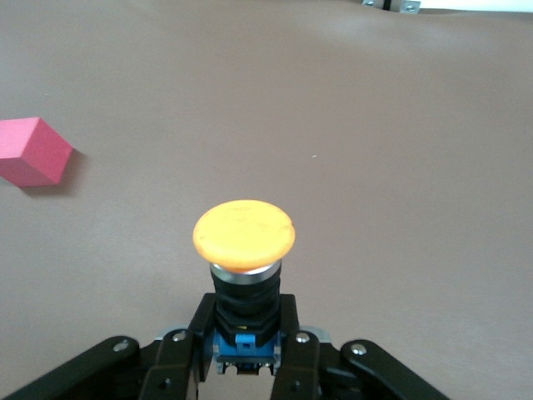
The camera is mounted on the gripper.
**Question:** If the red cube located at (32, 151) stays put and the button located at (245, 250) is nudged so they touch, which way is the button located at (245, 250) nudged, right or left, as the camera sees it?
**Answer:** left

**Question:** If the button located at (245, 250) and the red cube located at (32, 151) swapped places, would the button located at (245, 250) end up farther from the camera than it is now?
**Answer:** yes

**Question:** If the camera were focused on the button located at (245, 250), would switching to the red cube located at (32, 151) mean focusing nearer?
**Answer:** no

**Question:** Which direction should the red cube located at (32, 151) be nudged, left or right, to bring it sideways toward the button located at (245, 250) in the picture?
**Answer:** right

